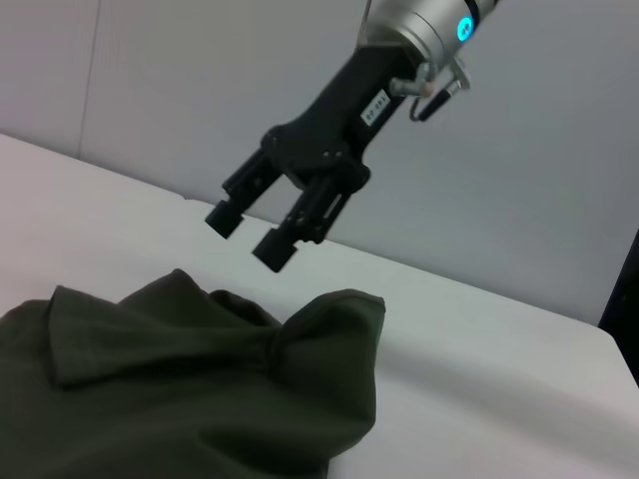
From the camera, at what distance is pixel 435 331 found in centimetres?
62.0

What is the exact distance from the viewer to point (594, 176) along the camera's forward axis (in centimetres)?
74.7

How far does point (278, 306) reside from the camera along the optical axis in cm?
57.9

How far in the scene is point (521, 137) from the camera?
0.756 meters

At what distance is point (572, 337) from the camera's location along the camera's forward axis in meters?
0.706

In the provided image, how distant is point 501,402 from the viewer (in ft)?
1.667

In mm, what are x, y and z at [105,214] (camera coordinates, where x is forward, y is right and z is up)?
(719, -243, 35)

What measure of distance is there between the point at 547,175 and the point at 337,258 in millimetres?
280

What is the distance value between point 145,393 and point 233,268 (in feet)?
0.897

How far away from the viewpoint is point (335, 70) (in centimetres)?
79.8

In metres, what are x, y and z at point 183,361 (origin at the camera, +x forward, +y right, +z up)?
(0.420, -0.089, -0.081)

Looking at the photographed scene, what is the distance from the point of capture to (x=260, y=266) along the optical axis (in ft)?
2.212

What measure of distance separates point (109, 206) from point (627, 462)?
0.606 m

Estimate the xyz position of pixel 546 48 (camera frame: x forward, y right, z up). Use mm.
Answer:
(727, 277, 232)

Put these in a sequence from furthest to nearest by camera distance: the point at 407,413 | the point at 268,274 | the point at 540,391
the point at 268,274, the point at 540,391, the point at 407,413

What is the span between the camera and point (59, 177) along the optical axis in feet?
2.691

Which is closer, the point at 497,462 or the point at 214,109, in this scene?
the point at 497,462

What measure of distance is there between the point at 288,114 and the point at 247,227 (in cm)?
16.4

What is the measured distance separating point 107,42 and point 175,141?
16.8 cm

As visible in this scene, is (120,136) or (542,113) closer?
(542,113)

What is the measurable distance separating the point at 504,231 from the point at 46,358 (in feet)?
1.906

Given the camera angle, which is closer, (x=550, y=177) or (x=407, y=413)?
(x=407, y=413)

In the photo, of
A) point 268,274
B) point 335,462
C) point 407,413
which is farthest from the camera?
point 268,274
